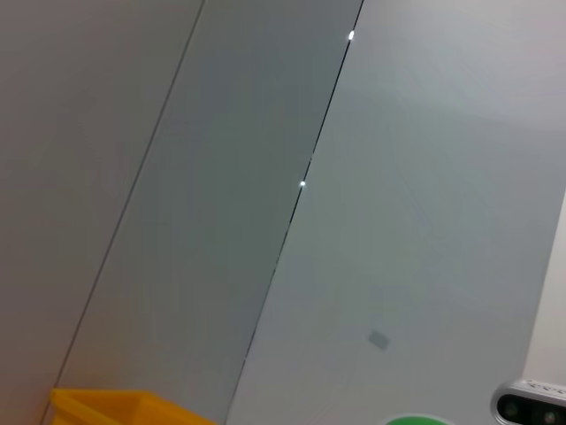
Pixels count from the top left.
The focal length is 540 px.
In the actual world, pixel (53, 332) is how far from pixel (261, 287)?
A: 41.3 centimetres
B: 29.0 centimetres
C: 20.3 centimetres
A: 41.3 centimetres
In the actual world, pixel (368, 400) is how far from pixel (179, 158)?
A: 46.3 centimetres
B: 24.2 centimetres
A: 46.3 centimetres
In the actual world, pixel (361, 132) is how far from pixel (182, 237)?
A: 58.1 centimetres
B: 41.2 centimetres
B: 41.2 centimetres
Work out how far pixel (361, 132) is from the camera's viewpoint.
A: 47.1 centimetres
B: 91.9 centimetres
B: 91.9 centimetres
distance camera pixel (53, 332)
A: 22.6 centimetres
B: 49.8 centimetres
B: 49.8 centimetres
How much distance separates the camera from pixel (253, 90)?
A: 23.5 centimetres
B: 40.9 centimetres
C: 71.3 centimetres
C: 71.3 centimetres
